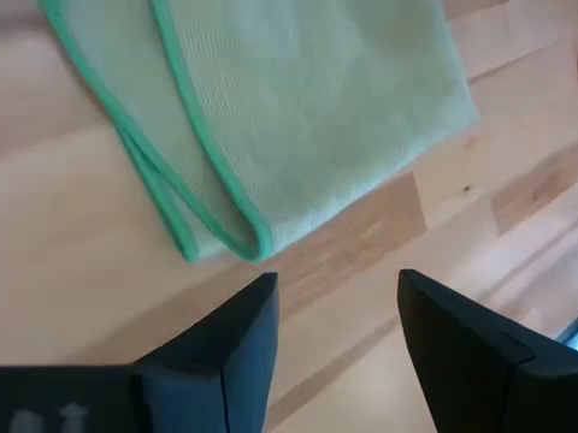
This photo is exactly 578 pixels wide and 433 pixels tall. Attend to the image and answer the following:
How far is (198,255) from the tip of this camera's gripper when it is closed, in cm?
10.5

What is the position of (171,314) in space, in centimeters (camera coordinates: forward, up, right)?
(19.8, -5.0, -5.9)

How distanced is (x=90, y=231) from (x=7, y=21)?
0.089 meters

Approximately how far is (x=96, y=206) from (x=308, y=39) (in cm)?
14.1

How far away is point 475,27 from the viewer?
11.00 inches

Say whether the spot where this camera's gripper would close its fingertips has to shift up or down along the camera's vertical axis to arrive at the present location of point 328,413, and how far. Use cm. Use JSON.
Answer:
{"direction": "down", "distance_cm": 10.9}

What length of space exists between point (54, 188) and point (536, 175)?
36.0cm

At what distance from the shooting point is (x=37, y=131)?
0.164m

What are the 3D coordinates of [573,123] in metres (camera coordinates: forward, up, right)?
(0.356, 0.088, 0.268)

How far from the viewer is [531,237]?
13.48 inches

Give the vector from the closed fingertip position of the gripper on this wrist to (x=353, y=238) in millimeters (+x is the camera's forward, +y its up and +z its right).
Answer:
(138, 6, 28)

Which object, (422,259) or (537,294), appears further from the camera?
(537,294)

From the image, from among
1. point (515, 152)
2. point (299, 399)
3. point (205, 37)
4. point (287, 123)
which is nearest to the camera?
point (205, 37)

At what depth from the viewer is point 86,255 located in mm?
177

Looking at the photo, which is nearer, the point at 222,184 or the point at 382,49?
the point at 222,184

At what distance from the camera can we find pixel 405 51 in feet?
0.814

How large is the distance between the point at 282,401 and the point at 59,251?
15.0 cm

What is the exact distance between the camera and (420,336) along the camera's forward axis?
8.9cm

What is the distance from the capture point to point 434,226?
28.1 centimetres

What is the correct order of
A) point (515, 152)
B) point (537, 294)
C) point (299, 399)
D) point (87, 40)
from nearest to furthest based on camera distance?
1. point (87, 40)
2. point (299, 399)
3. point (515, 152)
4. point (537, 294)

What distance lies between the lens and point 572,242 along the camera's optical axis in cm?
37.6

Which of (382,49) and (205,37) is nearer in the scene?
(205,37)

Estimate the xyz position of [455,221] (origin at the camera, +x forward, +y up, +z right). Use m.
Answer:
(0.291, -0.004, 0.126)

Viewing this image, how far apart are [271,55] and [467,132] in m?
0.165

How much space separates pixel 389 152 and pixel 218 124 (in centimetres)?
11.2

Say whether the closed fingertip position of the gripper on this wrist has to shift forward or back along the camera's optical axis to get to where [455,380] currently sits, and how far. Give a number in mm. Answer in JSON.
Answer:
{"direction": "back", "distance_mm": 36}

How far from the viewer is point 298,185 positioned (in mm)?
222
